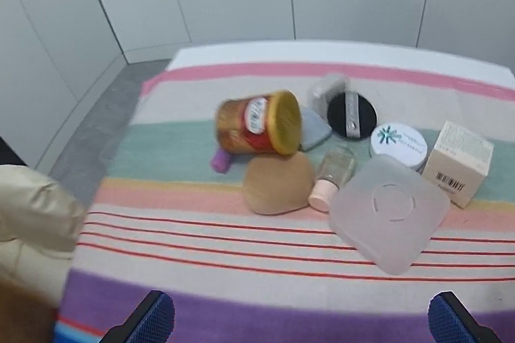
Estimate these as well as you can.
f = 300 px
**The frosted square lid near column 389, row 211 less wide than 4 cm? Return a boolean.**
false

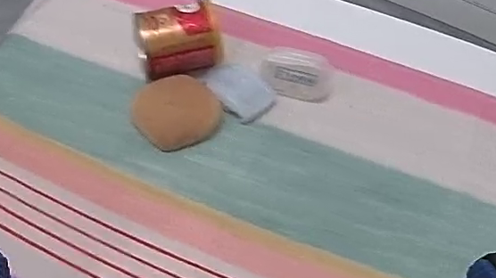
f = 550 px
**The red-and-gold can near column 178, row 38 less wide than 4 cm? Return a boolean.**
false

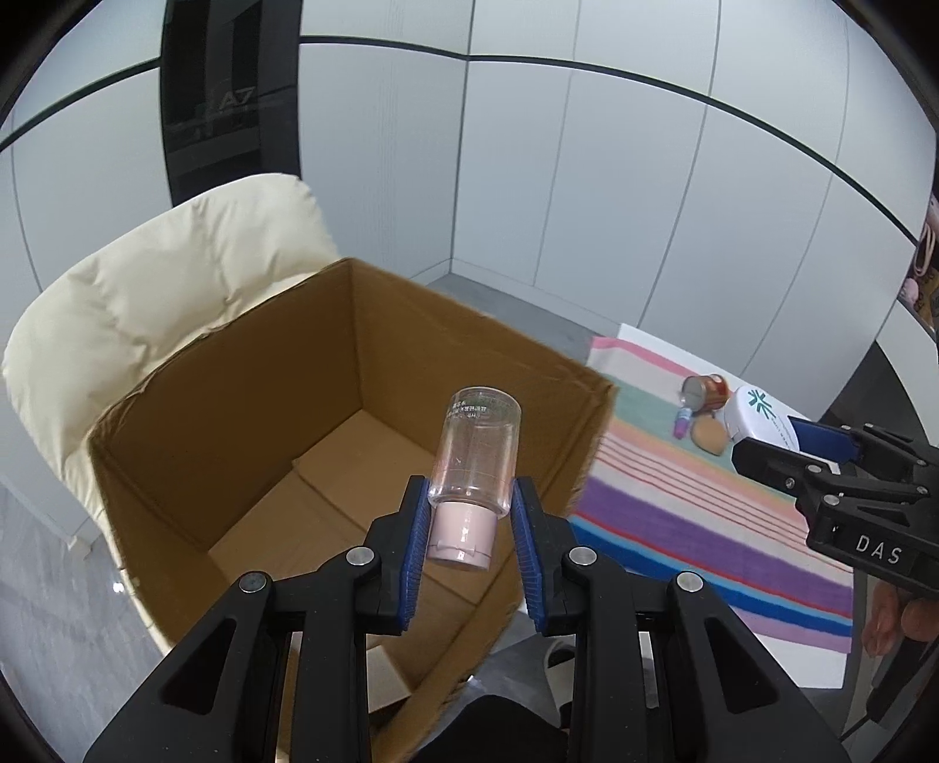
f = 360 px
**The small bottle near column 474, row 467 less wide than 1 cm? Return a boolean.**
false

